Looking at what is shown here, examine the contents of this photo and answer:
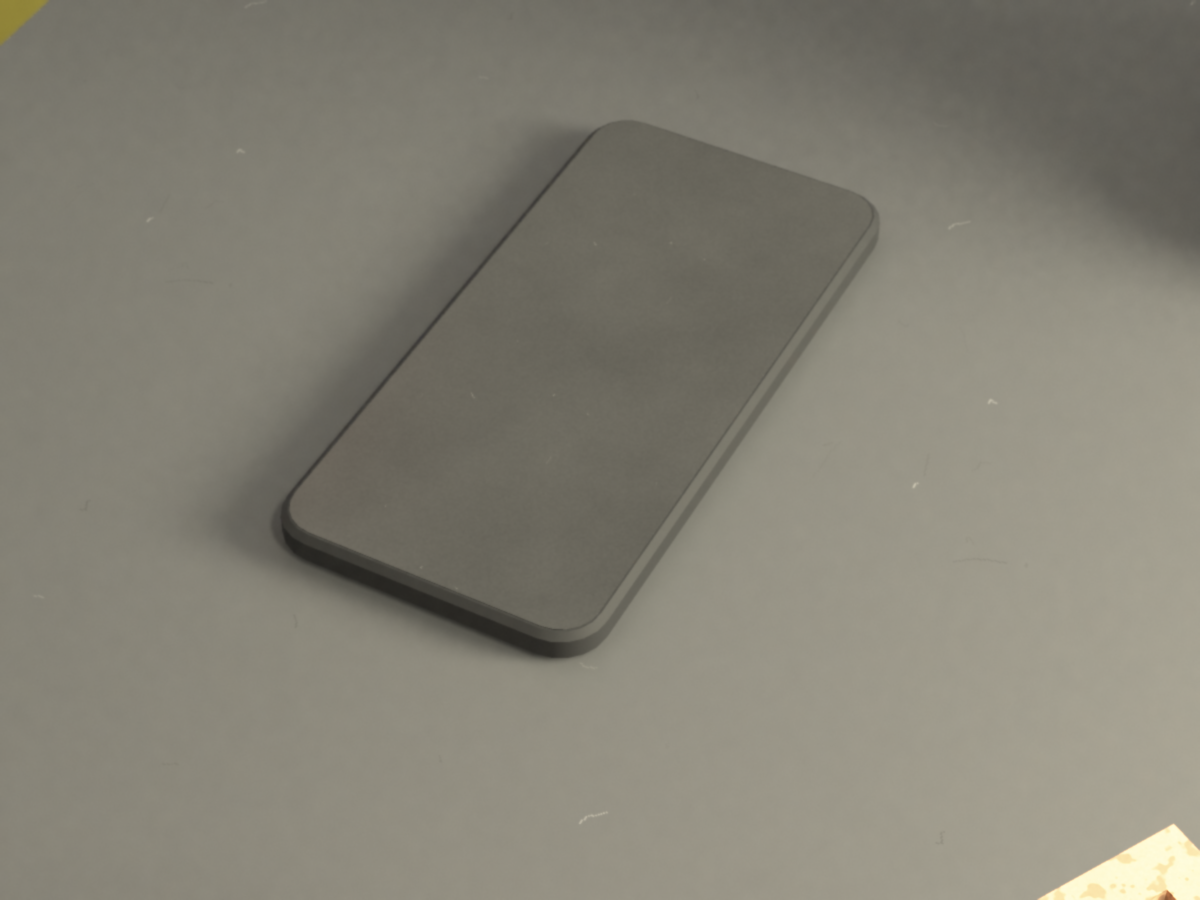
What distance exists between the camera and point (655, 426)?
0.592 metres

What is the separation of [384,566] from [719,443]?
7.9 cm

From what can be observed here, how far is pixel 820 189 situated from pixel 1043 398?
7.9cm

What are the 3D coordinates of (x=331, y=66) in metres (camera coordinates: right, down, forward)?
(-0.069, -0.098, 0.695)

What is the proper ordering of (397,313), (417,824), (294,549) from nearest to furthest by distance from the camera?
(417,824) < (294,549) < (397,313)

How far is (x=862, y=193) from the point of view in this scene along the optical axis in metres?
0.660

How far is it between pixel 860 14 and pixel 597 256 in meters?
0.126

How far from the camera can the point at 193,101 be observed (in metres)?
0.684

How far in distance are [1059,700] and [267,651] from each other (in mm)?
162

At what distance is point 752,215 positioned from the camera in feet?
2.105

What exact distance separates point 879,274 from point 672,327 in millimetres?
57

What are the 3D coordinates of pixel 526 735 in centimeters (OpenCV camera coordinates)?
(-1.5, 5.7, 54.2)

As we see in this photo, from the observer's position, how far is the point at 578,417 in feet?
1.948

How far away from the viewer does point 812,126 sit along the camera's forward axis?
26.71 inches

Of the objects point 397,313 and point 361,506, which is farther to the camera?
point 397,313

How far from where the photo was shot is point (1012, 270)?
641 millimetres

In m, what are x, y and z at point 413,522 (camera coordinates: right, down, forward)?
(-0.039, 0.015, 0.571)

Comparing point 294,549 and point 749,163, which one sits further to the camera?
point 749,163

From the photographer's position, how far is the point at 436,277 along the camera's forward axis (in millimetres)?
638

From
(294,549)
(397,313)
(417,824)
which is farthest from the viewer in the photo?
(397,313)

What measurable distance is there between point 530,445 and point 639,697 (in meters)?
0.068

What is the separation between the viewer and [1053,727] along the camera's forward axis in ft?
1.785
